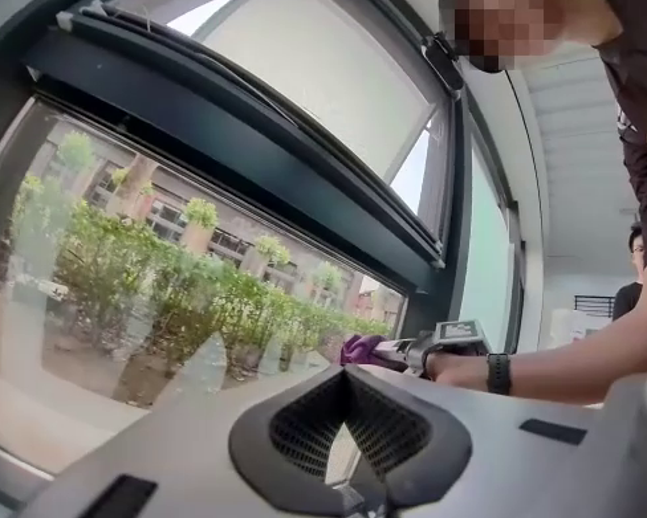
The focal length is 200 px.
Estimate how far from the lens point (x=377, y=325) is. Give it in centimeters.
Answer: 44.7 centimeters
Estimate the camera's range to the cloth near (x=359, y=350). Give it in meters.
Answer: 0.341 meters
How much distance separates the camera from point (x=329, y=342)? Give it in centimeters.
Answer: 38.3 centimeters
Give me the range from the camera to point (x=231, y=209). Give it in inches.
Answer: 11.2 inches
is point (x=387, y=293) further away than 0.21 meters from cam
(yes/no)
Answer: yes
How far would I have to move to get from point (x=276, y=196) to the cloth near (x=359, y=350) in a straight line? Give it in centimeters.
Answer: 29.2 centimeters
